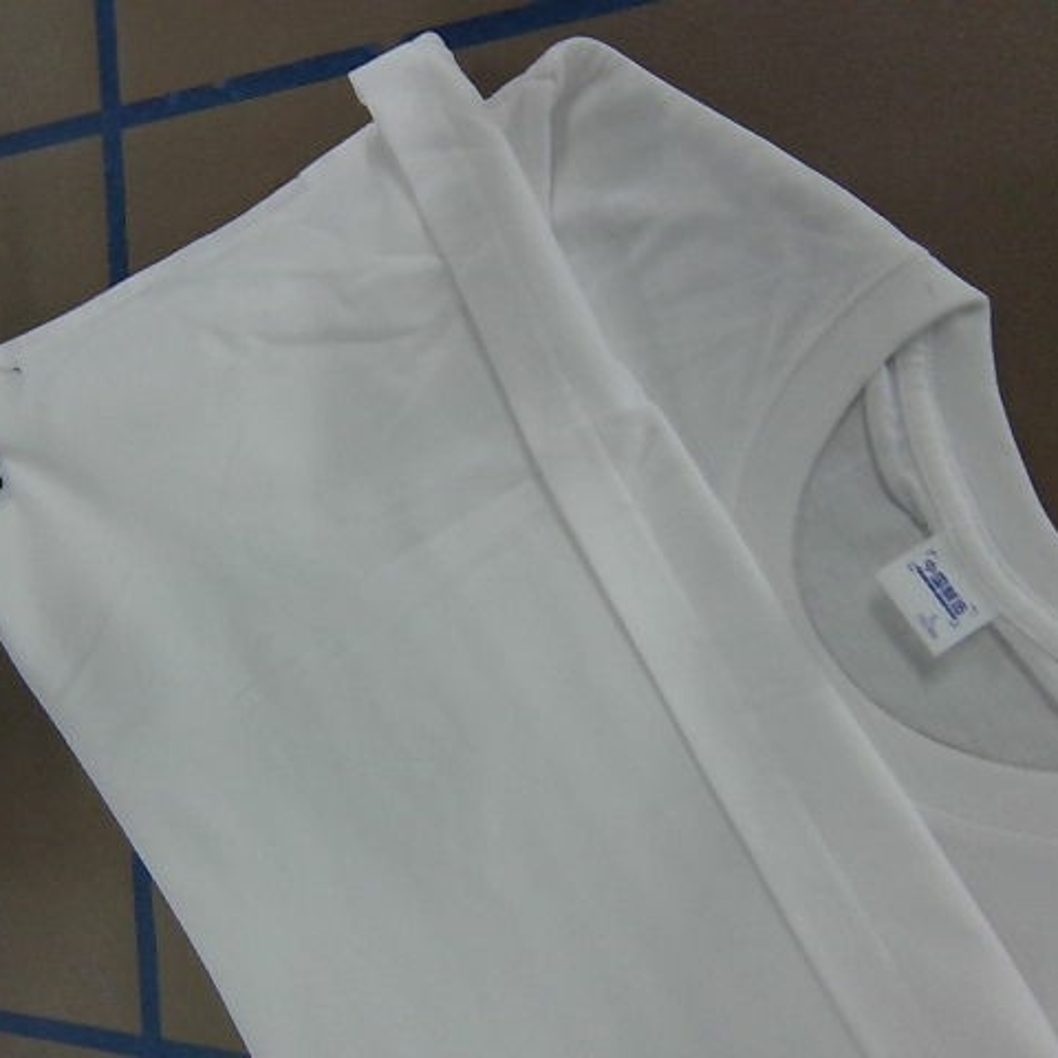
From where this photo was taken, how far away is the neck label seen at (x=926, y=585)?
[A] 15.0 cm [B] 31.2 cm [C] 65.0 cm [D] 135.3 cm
[B] 31.2 cm
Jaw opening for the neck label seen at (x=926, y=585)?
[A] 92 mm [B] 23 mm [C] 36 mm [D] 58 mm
[B] 23 mm
